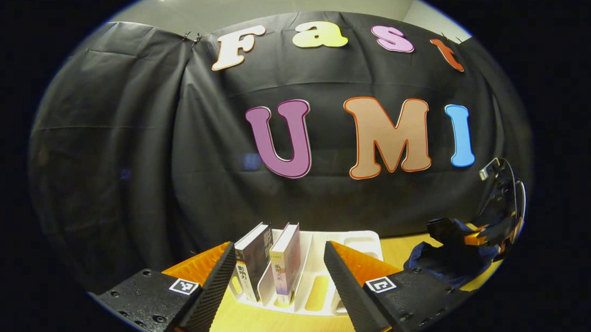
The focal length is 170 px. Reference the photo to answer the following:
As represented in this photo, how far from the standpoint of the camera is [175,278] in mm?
57

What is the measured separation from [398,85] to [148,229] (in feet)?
3.778

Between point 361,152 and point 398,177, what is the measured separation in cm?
19.1

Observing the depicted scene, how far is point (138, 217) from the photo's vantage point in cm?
40.2

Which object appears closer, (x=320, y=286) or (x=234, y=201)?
(x=320, y=286)

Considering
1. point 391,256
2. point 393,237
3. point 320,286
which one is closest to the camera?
point 320,286

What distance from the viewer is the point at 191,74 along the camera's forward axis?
0.580m

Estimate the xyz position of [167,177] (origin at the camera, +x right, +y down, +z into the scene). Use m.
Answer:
(-0.480, 0.045, 0.513)

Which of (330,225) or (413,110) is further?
(330,225)

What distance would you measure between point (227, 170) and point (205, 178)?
9.9 centimetres

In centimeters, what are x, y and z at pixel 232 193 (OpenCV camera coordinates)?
(-26.4, 13.3, 67.7)

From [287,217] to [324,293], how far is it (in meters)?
0.400

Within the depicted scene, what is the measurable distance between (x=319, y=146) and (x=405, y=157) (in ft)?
1.094

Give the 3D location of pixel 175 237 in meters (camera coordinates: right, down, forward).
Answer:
(-0.487, 0.332, 0.519)

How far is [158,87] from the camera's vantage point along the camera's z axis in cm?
46.3

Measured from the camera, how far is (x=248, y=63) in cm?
61.1

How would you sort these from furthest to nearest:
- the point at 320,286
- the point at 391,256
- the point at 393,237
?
the point at 393,237, the point at 391,256, the point at 320,286

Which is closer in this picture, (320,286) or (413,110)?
(320,286)

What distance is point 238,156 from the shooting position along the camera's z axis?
655 mm

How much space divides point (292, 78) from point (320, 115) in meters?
0.204

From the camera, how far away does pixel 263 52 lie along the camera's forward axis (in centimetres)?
59.9

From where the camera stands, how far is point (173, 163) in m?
0.531

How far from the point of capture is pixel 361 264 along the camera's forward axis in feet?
0.313
